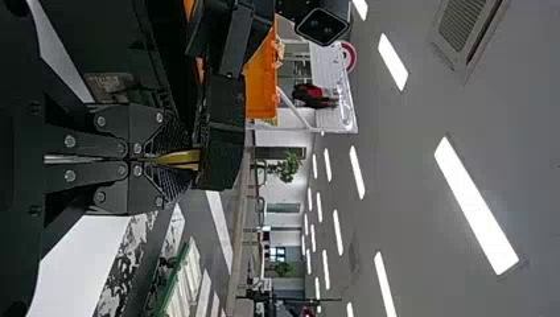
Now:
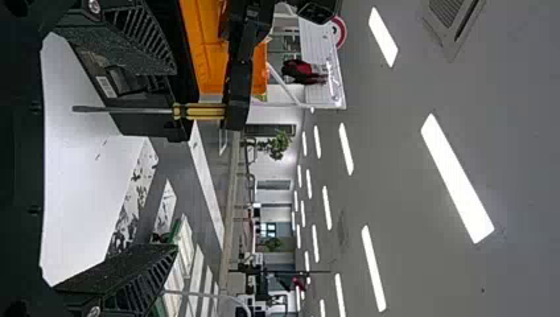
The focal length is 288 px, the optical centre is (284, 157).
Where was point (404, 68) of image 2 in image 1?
[415, 91]
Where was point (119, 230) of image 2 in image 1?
[126, 254]
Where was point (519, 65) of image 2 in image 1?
[536, 88]
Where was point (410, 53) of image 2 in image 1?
[421, 77]
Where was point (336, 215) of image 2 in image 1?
[347, 241]
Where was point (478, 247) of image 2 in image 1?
[502, 279]
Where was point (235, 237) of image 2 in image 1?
[244, 261]
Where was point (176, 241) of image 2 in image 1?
[183, 265]
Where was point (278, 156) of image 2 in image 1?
[288, 179]
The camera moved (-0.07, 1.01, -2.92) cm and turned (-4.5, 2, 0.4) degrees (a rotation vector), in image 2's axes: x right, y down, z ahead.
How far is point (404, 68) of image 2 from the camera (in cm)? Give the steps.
Match in image 1: (415, 91)
Lens distortion: small
Corrected for the turn = (415, 91) rotated by (4.5, -2, -0.4) degrees = (405, 67)
Shift in x = 405 - 404 = 1 px, too small to triangulate
Estimated depth ≈ 362.8 cm
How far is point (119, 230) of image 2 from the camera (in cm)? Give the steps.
Match in image 1: (126, 254)
Lens distortion: small
Corrected for the turn = (126, 254) rotated by (4.5, -2, -0.4) degrees = (117, 232)
Shift in x = 117 - 119 = -2 px, too small to triangulate
Estimated depth ≈ 207.4 cm
